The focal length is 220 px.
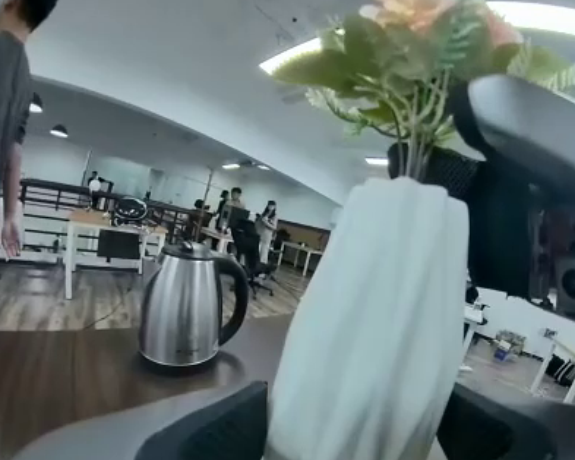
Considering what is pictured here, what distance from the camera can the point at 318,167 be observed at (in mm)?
5287

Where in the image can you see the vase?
[366, 345]

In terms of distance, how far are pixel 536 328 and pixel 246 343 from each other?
17.755 ft

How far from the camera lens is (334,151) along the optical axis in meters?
5.41

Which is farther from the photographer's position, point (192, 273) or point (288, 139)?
point (288, 139)

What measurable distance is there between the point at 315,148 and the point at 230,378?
5.23 meters

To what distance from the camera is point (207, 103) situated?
11.229 ft

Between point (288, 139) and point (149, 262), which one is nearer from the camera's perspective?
point (149, 262)

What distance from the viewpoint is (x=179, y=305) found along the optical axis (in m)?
0.37

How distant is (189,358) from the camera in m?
0.36

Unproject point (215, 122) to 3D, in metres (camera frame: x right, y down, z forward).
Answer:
(-1.186, -1.725, 3.596)

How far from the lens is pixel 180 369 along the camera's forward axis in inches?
14.08

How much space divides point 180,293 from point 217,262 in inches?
3.39

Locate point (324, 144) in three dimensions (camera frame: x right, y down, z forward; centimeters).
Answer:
(78.4, -202.8, 517.2)

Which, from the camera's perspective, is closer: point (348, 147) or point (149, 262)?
point (149, 262)

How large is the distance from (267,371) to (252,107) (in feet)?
14.10

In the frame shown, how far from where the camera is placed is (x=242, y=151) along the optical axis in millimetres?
4015

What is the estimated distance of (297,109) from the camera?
421.7cm
